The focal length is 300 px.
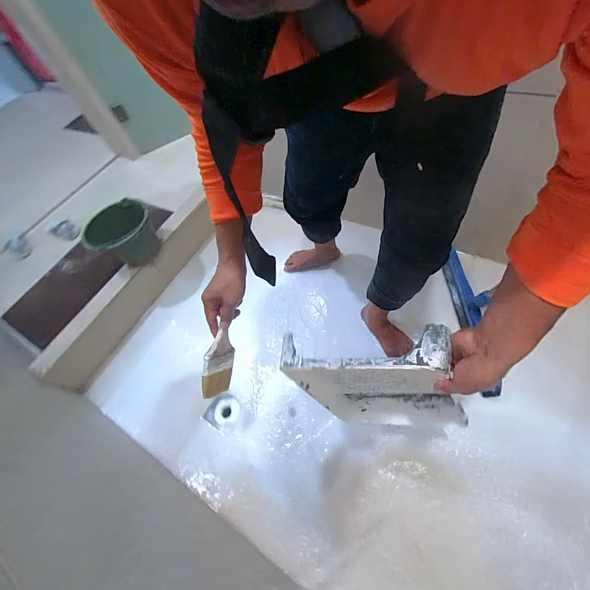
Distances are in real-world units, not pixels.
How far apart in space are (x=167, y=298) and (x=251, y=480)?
0.803m

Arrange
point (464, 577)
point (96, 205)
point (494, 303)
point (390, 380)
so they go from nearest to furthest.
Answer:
point (494, 303) → point (390, 380) → point (464, 577) → point (96, 205)

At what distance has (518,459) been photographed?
797 millimetres

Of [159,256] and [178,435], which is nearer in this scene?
[178,435]

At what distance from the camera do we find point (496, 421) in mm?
840

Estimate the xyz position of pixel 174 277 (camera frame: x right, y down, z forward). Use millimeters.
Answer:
(-552, -82, 1347)

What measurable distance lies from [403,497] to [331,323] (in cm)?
54.3

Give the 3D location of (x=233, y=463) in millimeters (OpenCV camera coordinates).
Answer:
(-190, 511, 933)

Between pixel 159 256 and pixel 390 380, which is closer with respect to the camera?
pixel 390 380

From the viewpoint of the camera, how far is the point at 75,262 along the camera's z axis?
65.19 inches

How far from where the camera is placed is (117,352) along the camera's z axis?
117.4 centimetres

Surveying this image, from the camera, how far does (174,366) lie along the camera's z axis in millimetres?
1183

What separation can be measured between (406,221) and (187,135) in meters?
2.338

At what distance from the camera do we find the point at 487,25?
0.179 metres

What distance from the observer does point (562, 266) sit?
11.65 inches

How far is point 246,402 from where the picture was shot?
40.52 inches

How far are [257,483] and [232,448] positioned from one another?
0.426 ft

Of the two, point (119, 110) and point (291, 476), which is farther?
point (119, 110)

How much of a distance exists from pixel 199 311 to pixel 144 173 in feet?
4.417

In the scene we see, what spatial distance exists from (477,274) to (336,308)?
0.555 m

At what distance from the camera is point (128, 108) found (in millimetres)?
1902

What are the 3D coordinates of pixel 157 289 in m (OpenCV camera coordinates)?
(-0.603, -0.030, 1.296)

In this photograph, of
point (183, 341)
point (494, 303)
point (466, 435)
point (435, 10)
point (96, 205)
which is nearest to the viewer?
point (435, 10)
